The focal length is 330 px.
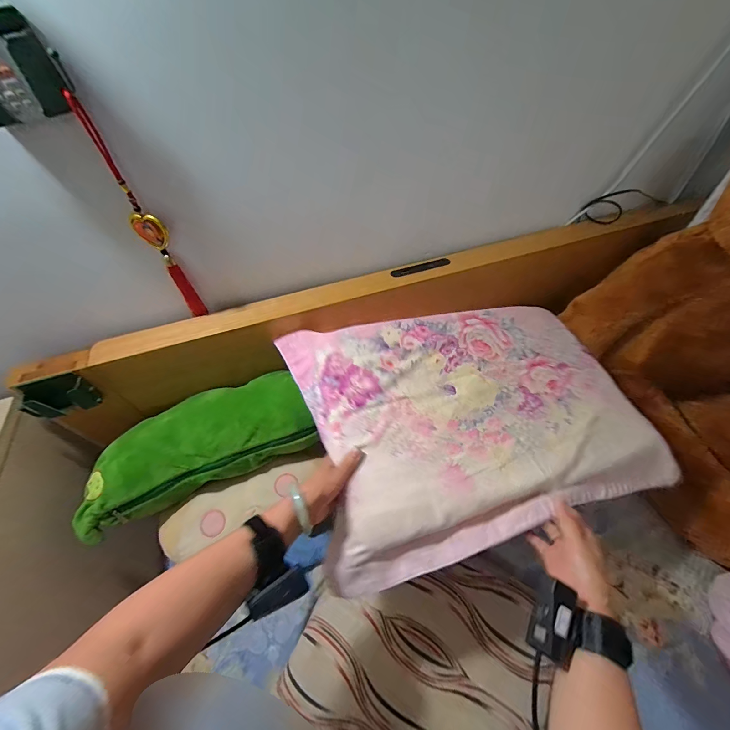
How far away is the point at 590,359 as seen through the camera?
0.68 meters

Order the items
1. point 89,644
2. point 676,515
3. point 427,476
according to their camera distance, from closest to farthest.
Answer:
point 89,644 → point 427,476 → point 676,515

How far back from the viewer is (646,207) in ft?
2.68

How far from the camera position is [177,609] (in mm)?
316

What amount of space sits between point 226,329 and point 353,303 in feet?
0.82

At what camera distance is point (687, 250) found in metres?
0.65

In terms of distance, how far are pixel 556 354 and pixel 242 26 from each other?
2.933 feet

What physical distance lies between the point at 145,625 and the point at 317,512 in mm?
205

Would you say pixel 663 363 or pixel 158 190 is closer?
pixel 158 190

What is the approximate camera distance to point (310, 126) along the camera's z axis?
793 mm

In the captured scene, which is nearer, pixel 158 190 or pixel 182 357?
pixel 158 190

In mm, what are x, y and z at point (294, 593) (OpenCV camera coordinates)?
(-82, 268, 385)

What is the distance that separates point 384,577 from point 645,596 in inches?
22.71

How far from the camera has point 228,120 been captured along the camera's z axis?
0.64m

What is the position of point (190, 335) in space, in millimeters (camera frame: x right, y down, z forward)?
(-333, -56, 628)

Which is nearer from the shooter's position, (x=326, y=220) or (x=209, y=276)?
(x=209, y=276)

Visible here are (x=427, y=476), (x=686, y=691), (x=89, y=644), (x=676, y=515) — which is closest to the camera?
(x=89, y=644)

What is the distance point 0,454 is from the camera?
1.858ft

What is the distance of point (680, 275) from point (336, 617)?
953 millimetres

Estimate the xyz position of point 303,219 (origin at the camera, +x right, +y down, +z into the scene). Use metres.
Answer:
(-0.158, -0.375, 0.850)

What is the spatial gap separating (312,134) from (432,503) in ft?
2.80

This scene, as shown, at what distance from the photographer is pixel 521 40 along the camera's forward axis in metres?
0.92

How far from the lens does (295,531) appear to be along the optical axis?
1.363ft
